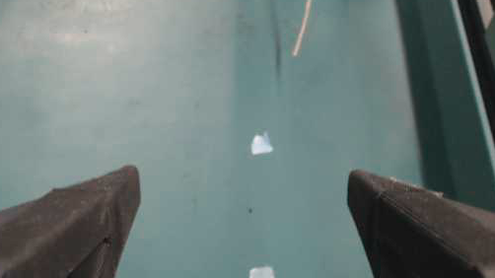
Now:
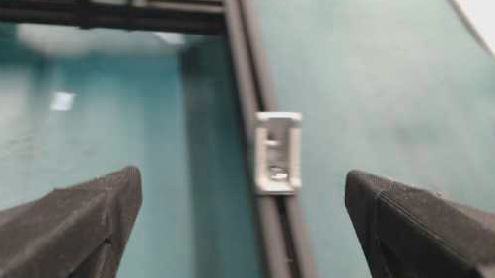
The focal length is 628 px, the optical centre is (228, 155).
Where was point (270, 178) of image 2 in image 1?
out of view
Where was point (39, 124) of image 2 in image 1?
[248, 1]
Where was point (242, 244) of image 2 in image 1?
[466, 131]
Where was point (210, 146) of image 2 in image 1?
[425, 26]
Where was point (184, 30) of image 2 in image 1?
out of view
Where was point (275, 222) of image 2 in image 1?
out of view
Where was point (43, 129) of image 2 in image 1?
[252, 6]
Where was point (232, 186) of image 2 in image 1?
[452, 70]
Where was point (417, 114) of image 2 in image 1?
out of view
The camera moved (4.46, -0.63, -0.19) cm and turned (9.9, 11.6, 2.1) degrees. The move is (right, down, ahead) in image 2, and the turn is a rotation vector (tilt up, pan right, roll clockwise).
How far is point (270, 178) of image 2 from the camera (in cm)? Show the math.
Same point in image 1: out of view, so can't triangulate
Depth by eye: about 29.4 cm
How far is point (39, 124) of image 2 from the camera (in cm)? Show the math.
Same point in image 1: (248, 1)
Lens distortion: small
With the camera's turn undone = (248, 1) rotated by (-9.9, -11.6, -2.1) degrees = (117, 113)
Disparity in x = 117 - 39 = 78 px
Pixels from centre = 117 - 228 = -111 px
Depth = (focal length * move right - pixels from centre * move ahead) / disparity = (628 * 4.46 - (-111) * (-0.19)) / 78 = (2800.88 - 21.09) / 78 = 2779.79 / 78 = 35.6 cm
